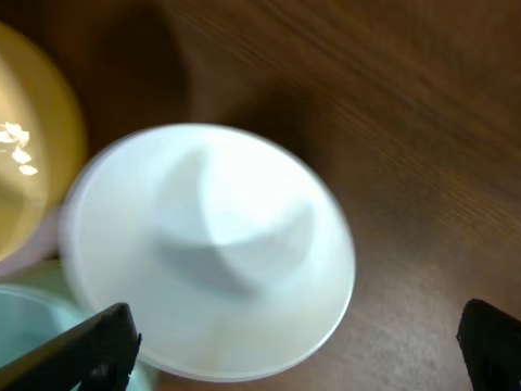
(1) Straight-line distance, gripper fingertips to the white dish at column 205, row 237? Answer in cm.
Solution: 11.2
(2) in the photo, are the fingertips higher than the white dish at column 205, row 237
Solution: no
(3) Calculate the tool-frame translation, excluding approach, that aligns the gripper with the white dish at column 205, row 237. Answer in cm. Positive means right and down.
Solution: [-5.3, 3.3]
